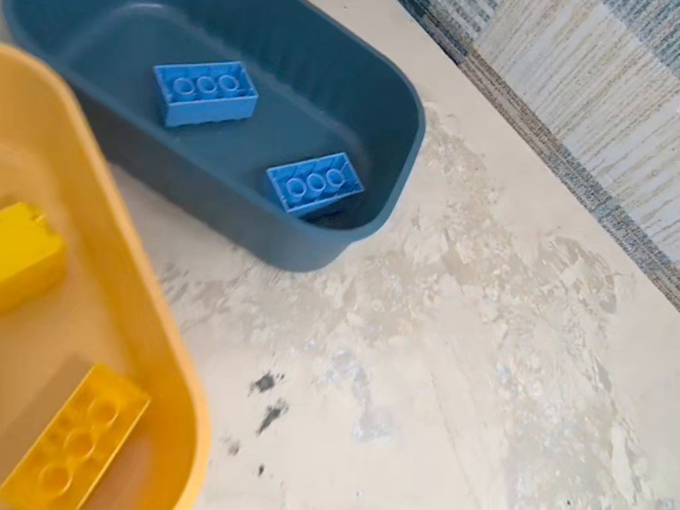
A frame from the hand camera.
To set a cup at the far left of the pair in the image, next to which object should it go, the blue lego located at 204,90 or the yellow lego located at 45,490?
the yellow lego
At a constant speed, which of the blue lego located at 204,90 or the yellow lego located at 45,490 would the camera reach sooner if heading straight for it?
the yellow lego
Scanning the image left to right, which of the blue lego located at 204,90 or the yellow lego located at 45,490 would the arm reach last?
the blue lego
